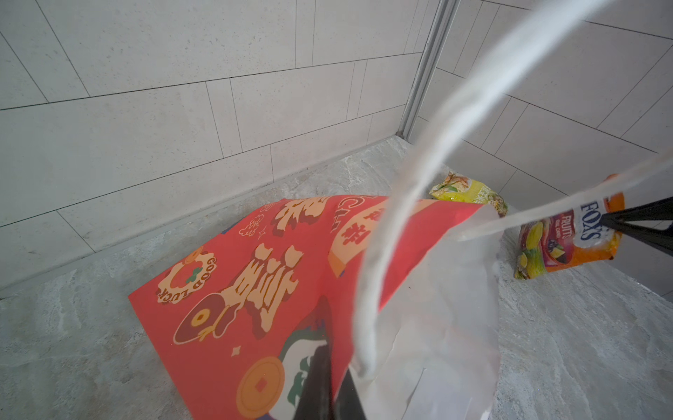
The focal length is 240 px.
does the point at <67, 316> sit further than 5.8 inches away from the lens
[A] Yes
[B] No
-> A
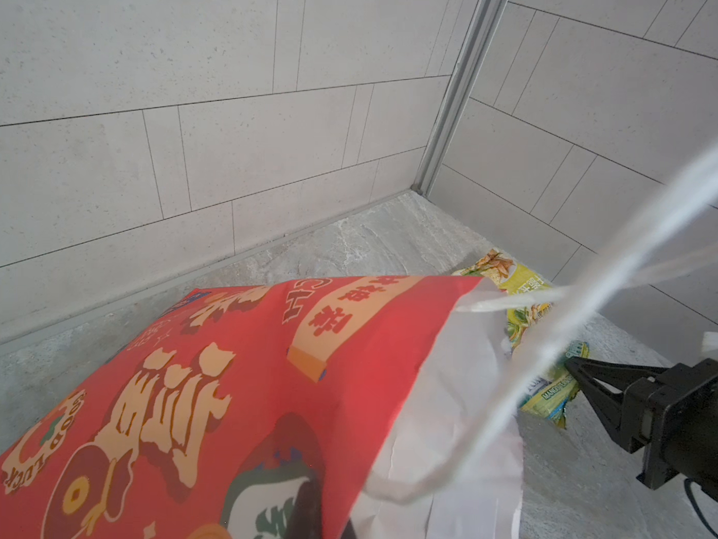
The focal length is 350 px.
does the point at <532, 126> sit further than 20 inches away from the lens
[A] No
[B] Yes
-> B
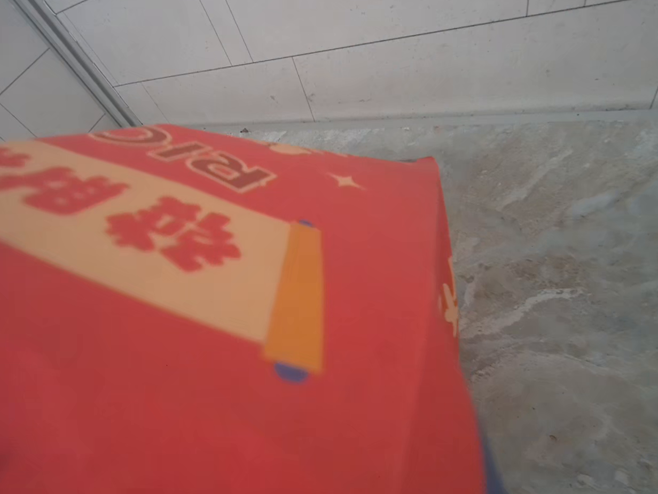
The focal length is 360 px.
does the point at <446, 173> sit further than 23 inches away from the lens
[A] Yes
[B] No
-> B
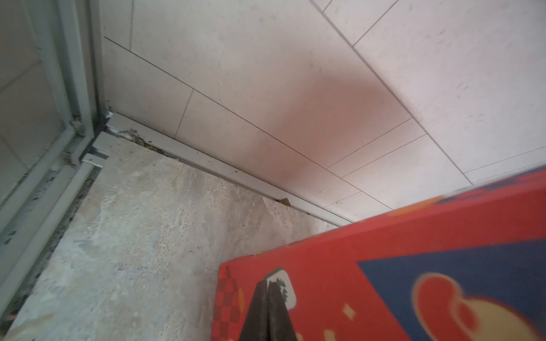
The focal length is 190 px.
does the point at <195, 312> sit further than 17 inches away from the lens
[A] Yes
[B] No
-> B
